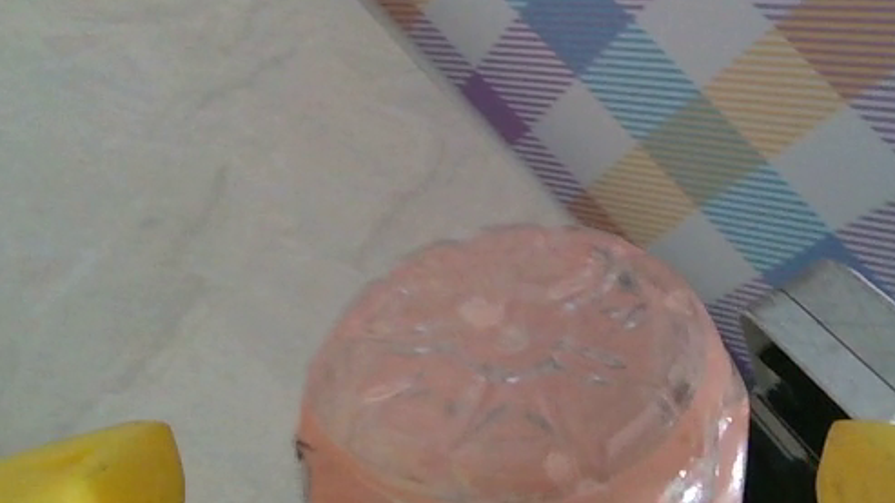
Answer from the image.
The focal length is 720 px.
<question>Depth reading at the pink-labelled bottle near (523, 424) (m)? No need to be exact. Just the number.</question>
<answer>0.10</answer>
